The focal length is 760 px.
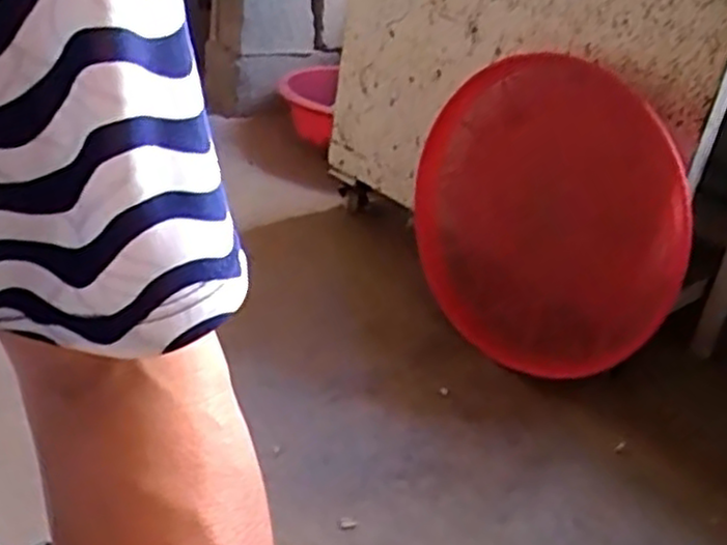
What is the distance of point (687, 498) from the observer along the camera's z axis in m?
1.049

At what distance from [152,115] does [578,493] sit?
970mm

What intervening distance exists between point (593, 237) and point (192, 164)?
1.029 m

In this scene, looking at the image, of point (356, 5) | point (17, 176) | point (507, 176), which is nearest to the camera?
point (17, 176)

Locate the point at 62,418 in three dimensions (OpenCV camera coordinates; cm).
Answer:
(-10.5, 5.1, 26.9)

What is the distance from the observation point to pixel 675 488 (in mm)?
1069

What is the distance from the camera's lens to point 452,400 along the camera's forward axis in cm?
118.7

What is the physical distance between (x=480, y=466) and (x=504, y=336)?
0.320m

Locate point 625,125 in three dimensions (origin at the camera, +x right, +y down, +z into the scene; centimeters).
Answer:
(37.5, -20.9, 108.7)

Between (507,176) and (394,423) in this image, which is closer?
(394,423)

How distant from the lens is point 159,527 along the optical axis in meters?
0.245

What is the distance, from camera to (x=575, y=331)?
1191 mm

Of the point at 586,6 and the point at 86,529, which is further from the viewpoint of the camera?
the point at 586,6

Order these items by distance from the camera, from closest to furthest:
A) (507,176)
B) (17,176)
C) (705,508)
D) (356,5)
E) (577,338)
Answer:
1. (17,176)
2. (705,508)
3. (577,338)
4. (507,176)
5. (356,5)

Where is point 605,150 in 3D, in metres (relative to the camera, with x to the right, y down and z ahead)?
(0.360, -0.181, 1.134)

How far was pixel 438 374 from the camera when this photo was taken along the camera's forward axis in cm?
125.1

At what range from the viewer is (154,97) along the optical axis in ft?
0.677

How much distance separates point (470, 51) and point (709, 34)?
421 mm

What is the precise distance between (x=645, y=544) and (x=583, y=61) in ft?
2.253

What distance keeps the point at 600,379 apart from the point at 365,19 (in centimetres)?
79.4

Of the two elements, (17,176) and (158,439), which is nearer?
(17,176)

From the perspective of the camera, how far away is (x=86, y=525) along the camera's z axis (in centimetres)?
25.2

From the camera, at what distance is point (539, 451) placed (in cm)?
111.4
